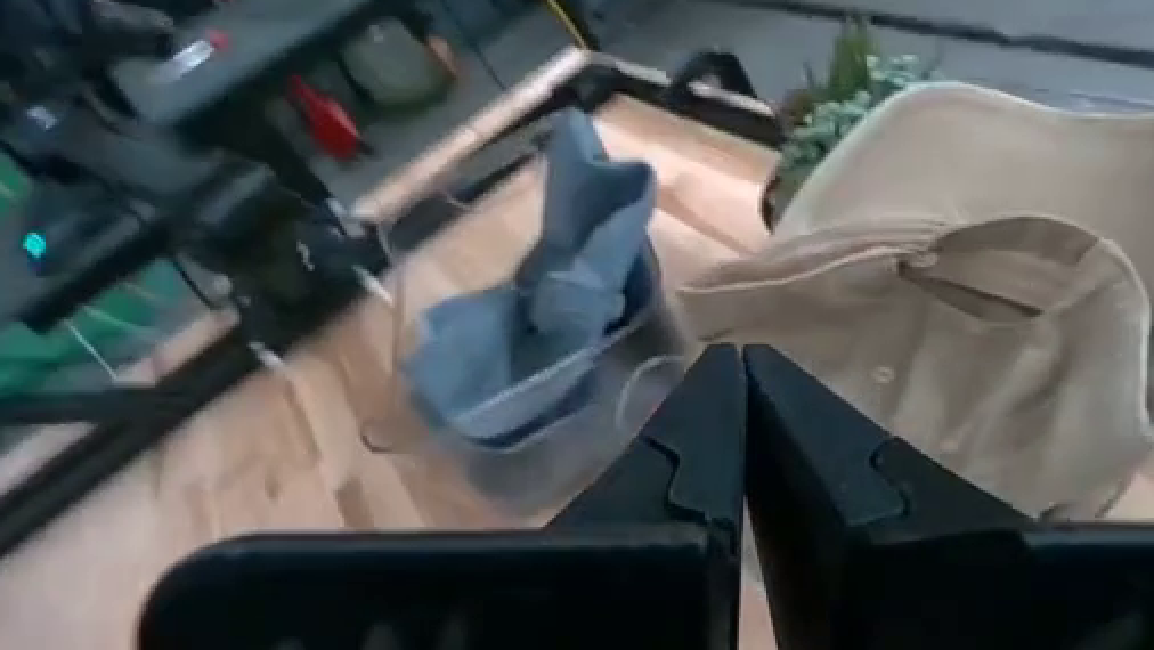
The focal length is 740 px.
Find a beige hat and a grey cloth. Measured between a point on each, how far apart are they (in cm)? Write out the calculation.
Beige hat: at (981, 277), depth ≈ 31.1 cm
Grey cloth: at (512, 331), depth ≈ 42.9 cm
Difference in the image plane ≈ 22.8 cm
Depth difference = 42.9 - 31.1 = 11.8 cm
Total distance = √(difference in the image plane² + depth difference²) = √(22.8² + 11.8²) = 25.7 cm
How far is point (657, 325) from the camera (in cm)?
38.3
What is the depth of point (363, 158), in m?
3.443
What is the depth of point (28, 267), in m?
0.966
